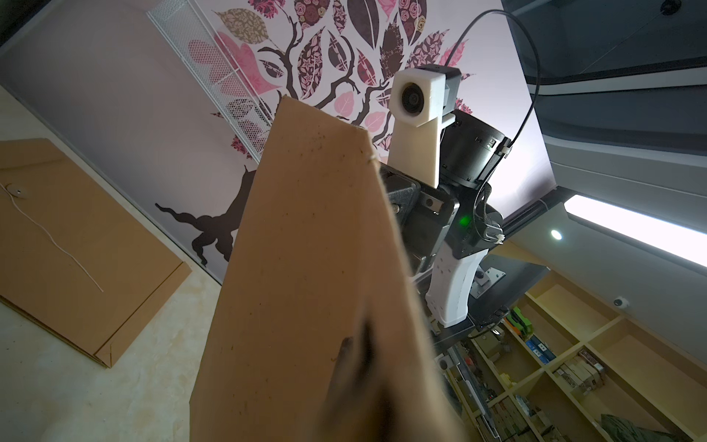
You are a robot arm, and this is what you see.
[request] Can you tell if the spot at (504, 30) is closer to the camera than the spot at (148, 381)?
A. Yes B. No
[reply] B
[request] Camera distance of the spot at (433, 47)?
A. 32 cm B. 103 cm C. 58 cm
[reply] C
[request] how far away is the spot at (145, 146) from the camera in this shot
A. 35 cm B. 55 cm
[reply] B
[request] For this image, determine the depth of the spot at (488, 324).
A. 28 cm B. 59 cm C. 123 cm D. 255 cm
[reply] B
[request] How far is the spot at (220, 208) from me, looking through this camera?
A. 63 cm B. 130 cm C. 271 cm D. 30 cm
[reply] A
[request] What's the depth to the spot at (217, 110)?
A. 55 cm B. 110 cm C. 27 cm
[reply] A
